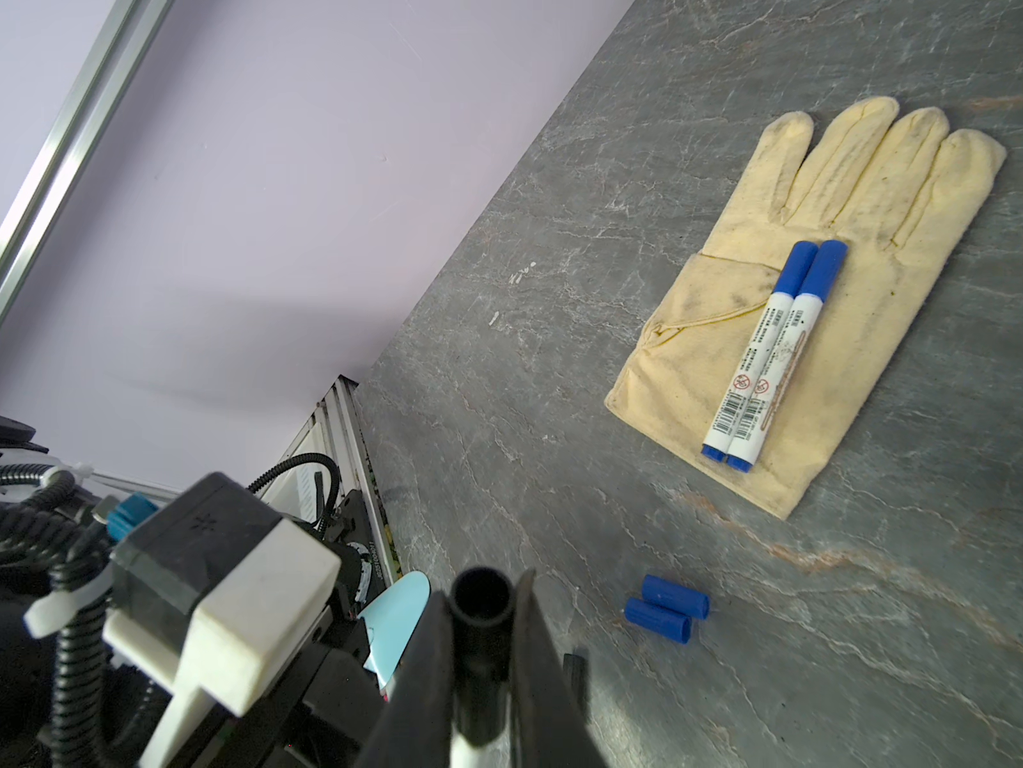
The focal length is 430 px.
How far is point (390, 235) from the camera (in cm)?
60.2
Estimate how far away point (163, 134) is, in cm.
46.1
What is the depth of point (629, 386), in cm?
31.8
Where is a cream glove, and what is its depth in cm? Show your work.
Pixel: (890, 190)
Edge pixels: (716, 224), (901, 338)
Span in pixels = √((901 − 716)² + (338 − 224)²) = 217 px
True span ≈ 13.3 cm
Depth = focal length × true span ÷ span in pixels = 430 × 13.3 ÷ 217 = 26.4 cm
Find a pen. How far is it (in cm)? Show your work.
Pixel: (800, 257)
Edge pixels: (710, 458), (807, 241)
Span in pixels = √((807 − 710)² + (458 − 241)²) = 238 px
True span ≈ 13.7 cm
Depth = focal length × true span ÷ span in pixels = 430 × 13.7 ÷ 238 = 24.8 cm
